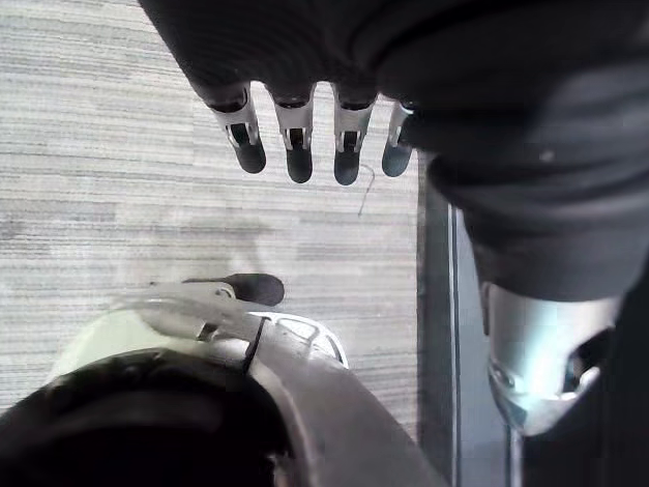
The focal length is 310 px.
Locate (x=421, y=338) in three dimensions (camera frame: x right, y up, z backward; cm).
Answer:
(20.2, -19.6, -64.3)

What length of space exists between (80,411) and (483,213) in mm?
139

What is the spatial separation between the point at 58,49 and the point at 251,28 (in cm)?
69.2

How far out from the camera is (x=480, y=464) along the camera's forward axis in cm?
50.4

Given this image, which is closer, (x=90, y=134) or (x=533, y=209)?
(x=533, y=209)

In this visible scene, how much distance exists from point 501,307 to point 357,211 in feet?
1.842

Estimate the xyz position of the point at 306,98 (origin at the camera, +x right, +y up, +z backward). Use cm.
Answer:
(-0.7, 5.8, -13.0)

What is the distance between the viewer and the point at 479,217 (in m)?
0.070

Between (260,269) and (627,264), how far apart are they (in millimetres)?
558

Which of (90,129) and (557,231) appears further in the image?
(90,129)

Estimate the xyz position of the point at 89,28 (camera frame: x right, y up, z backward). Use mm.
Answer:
(-400, 365, -556)

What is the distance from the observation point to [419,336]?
2.111 feet

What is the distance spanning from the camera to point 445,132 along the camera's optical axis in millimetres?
63

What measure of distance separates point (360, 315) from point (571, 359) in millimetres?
555

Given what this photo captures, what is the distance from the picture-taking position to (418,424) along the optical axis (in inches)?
24.67

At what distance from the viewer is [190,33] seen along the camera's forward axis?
0.078 m

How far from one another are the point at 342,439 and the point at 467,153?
0.109 meters

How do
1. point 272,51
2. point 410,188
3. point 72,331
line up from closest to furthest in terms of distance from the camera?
point 272,51 → point 72,331 → point 410,188

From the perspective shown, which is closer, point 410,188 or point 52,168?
point 52,168

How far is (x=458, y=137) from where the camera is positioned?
0.061 m

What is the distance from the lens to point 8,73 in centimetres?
52.4

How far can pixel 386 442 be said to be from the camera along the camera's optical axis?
0.125m

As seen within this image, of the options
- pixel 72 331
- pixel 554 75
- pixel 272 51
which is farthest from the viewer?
pixel 72 331
